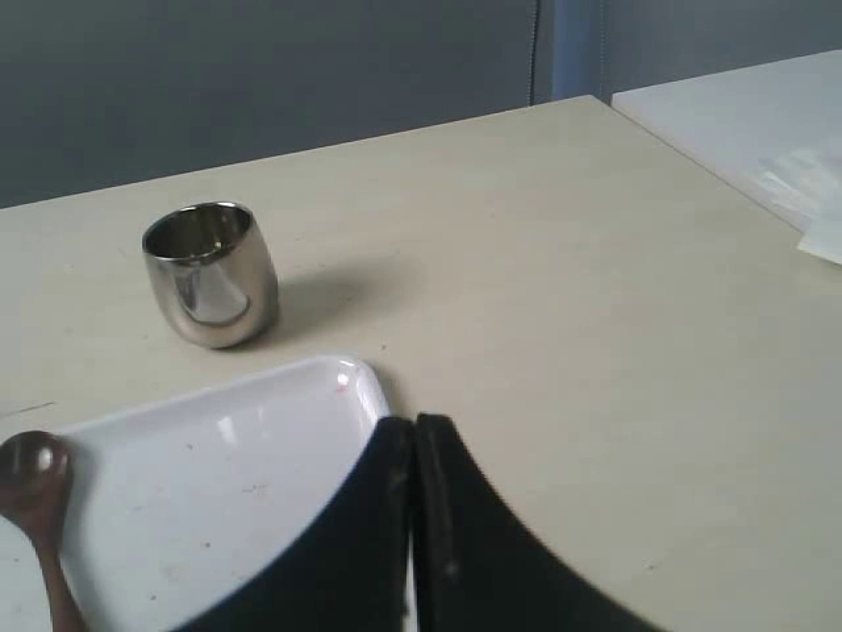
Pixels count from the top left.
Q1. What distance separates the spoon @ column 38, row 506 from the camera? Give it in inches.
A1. 12.5 inches

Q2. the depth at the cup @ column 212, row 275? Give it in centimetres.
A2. 37.2 centimetres

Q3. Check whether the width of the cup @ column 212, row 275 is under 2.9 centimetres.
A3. no

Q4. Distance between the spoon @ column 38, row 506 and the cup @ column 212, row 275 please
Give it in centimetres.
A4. 14.2 centimetres

